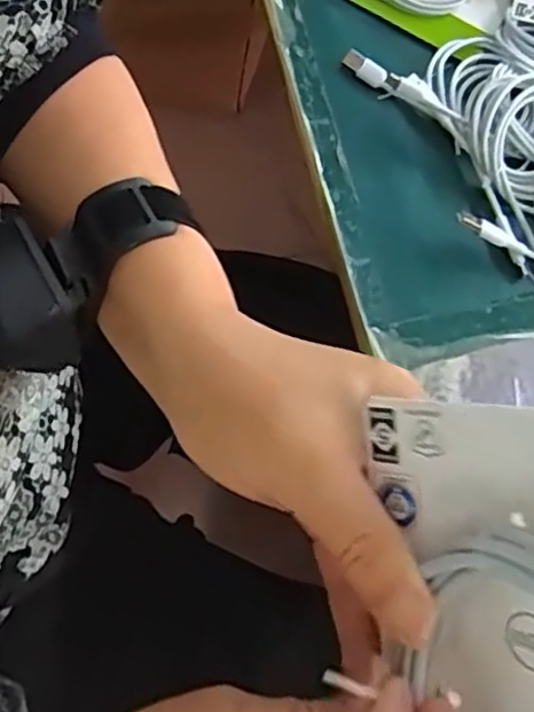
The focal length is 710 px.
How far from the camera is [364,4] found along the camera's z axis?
1.636 feet

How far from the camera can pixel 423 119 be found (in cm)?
48.2

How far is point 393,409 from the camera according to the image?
247 mm

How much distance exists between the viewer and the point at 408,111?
0.482 metres

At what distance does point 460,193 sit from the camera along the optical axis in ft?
1.577

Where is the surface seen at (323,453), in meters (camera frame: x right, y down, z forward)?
(0.018, 0.027, 0.243)

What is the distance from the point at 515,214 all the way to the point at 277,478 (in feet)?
0.978

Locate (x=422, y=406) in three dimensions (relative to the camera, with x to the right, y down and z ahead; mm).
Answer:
(49, 13, 241)

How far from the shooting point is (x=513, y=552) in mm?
214

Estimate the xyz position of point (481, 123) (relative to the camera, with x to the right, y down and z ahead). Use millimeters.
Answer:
(144, -156, 456)

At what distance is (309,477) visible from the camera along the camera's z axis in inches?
9.61

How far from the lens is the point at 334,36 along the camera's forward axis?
1.612ft

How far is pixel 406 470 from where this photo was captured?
0.248 metres
